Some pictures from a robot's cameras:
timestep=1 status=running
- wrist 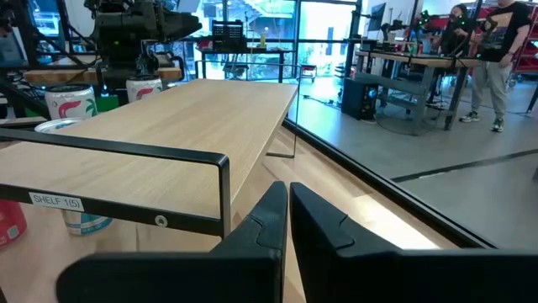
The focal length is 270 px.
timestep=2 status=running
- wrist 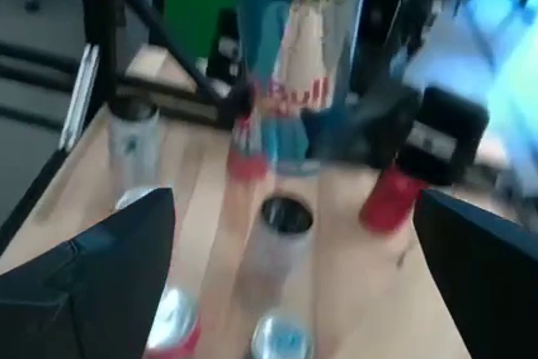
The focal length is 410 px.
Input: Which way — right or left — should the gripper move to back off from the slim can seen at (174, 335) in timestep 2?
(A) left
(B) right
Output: B
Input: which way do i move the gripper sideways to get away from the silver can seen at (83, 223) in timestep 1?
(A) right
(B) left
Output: A
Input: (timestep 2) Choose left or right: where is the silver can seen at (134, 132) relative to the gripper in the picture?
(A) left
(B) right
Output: A
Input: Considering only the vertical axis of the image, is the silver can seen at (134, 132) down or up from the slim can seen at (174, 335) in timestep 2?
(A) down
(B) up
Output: B
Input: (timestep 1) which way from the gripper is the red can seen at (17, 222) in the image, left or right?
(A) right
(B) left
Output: B
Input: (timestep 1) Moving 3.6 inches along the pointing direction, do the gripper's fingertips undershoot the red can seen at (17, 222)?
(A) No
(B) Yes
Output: B
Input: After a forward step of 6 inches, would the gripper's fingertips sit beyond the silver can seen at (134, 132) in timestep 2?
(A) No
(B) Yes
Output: A
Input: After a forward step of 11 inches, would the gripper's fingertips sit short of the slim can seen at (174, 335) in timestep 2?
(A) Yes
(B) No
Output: B
